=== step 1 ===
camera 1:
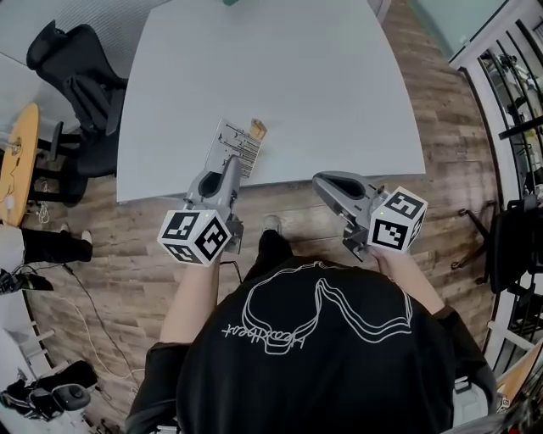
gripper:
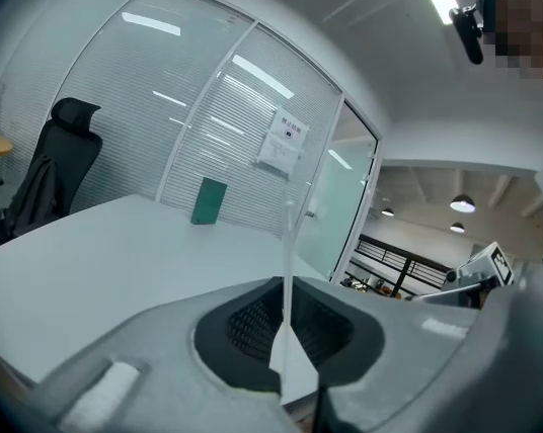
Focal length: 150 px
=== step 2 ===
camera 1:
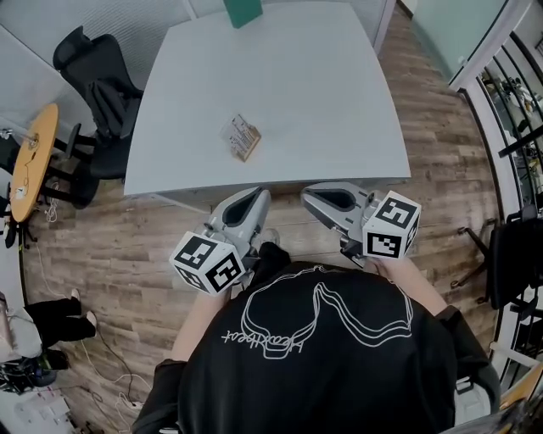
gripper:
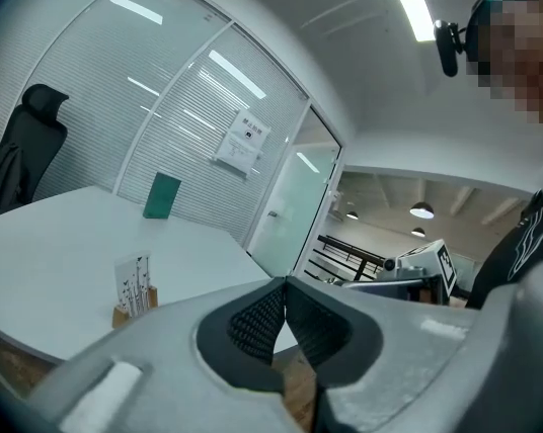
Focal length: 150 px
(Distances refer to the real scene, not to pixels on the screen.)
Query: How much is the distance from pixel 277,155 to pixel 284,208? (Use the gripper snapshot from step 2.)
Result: My estimate is 95.4 centimetres.
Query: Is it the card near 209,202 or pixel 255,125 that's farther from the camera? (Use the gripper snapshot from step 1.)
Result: Pixel 255,125 is farther.
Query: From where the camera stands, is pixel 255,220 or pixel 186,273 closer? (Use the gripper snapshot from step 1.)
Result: Pixel 186,273 is in front.
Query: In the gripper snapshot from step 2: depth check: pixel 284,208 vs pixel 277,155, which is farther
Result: The farther one is pixel 284,208.
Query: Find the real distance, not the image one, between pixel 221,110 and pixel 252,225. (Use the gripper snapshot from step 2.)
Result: About 104.8 centimetres apart.
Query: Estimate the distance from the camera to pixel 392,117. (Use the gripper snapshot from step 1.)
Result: Its depth is about 174.0 centimetres.
